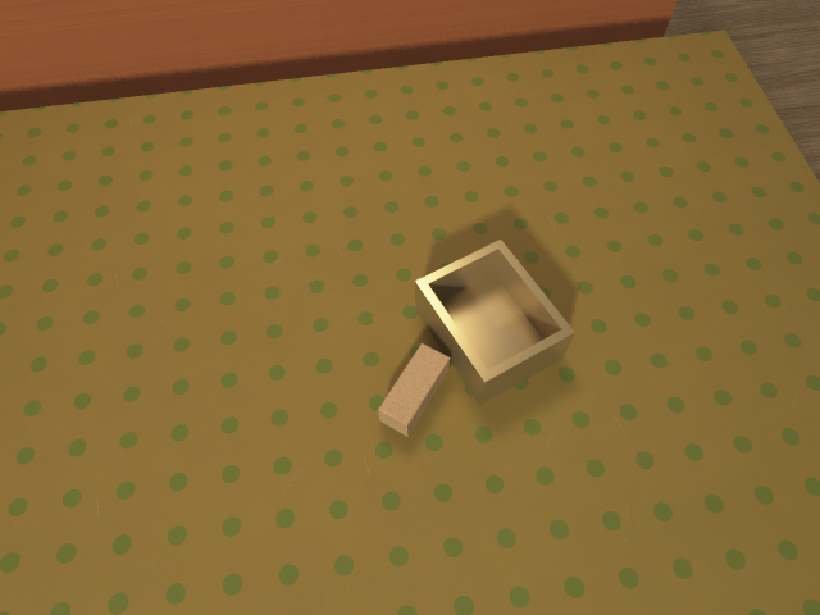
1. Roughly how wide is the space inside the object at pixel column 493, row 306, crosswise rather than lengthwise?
3 inches
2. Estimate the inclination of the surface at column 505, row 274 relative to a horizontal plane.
90°
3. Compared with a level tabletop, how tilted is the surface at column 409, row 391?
0°
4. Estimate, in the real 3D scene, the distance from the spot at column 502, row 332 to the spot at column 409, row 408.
4 inches
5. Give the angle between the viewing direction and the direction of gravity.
30°
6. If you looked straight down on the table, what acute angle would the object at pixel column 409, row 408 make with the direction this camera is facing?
32°
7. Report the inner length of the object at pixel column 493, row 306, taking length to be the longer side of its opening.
3 inches
